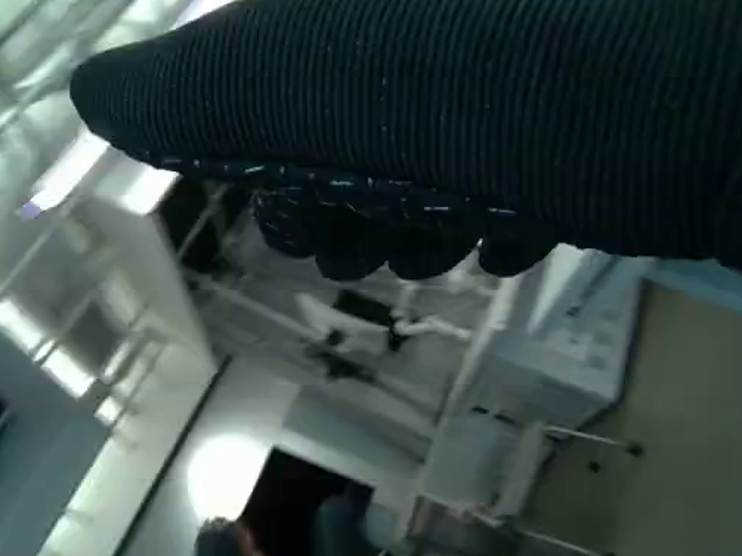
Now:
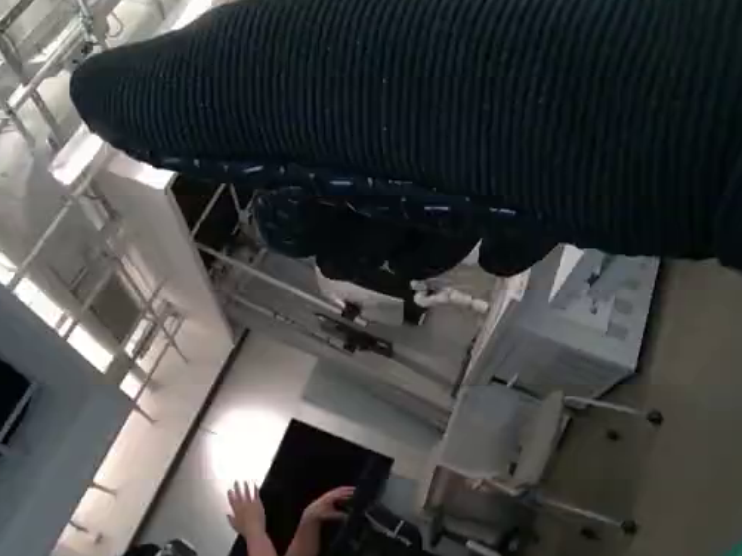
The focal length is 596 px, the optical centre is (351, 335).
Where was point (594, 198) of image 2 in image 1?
on the gripper
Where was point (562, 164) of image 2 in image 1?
on the gripper
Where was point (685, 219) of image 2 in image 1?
on the gripper
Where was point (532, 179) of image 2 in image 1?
on the gripper
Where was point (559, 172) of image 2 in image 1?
on the gripper
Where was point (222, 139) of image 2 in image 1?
on the gripper
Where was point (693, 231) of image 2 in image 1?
on the gripper
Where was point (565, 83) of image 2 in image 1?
on the gripper
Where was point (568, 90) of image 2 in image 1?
on the gripper
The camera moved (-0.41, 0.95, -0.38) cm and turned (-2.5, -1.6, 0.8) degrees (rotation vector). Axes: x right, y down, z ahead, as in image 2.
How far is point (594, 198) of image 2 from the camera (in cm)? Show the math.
Match in image 1: it moves with the camera, so can't triangulate
Estimated depth ~ 6.9 cm
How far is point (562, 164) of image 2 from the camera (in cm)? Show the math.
Match in image 1: it moves with the camera, so can't triangulate
Estimated depth ~ 6.9 cm
